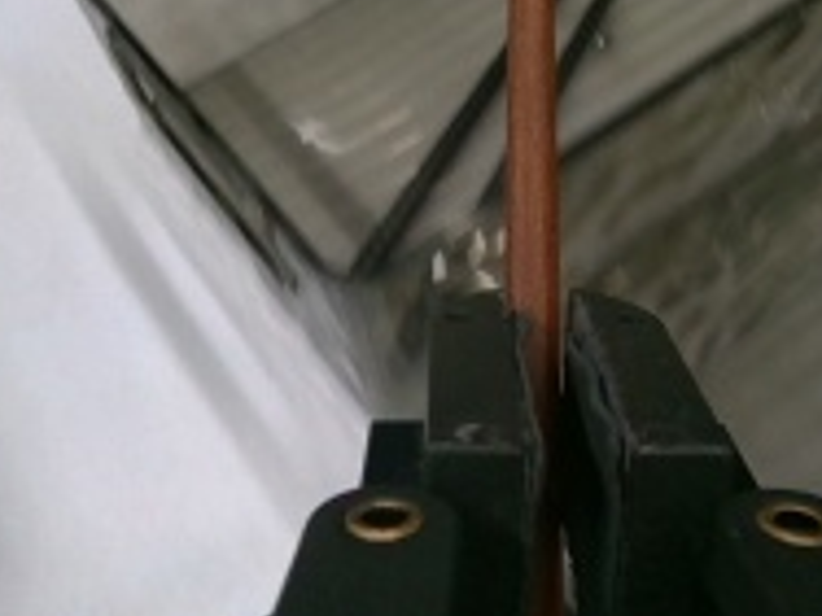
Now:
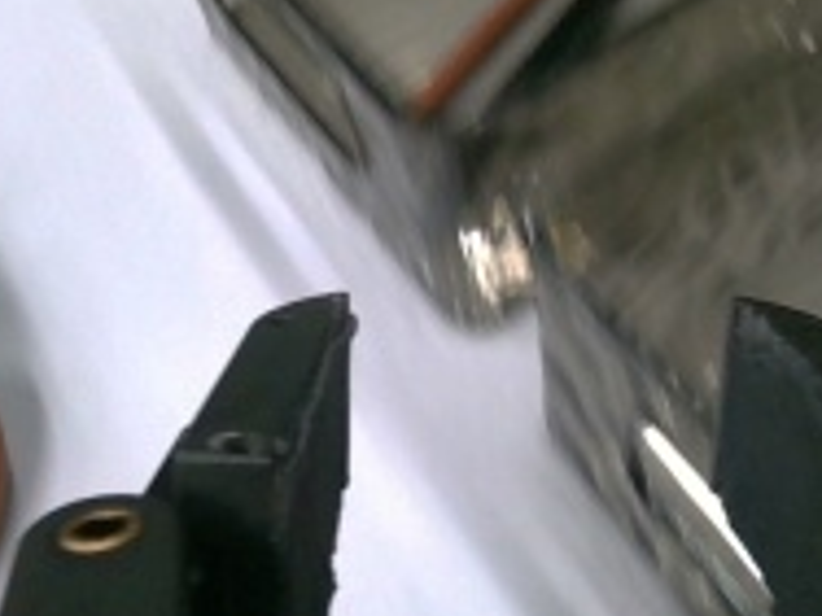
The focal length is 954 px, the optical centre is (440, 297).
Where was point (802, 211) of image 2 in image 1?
[735, 314]
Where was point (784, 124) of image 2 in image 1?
[709, 248]
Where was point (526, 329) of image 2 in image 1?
hidden
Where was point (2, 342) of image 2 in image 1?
out of view
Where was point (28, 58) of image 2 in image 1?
out of view
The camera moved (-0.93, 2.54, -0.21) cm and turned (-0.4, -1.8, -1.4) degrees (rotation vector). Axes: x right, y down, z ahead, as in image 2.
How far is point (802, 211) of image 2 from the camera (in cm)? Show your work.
In image 1: (735, 314)
Lens distortion: small
Corrected for the turn = (735, 314) rotated by (0.4, 1.8, 1.4) degrees = (768, 315)
Disparity in y = 315 - 211 = 104 px
Pixels from centre = 315 - 297 = 18 px
Depth = (focal length * move down - pixels from centre * move ahead) / disparity = (954 * 2.54 - 18 * (-0.21)) / 104 = (2423.16 - (-3.78)) / 104 = 2426.94 / 104 = 23.3 cm
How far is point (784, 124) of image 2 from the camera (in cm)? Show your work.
In image 1: (709, 248)
Lens distortion: small
Corrected for the turn = (709, 248) rotated by (0.4, 1.8, 1.4) degrees = (743, 248)
Disparity in y = 248 - 124 = 124 px
Pixels from centre = 248 - 297 = -49 px
Depth = (focal length * move down - pixels from centre * move ahead) / disparity = (954 * 2.54 - (-49) * (-0.21)) / 124 = (2423.16 - 10.29) / 124 = 2412.87 / 124 = 19.5 cm
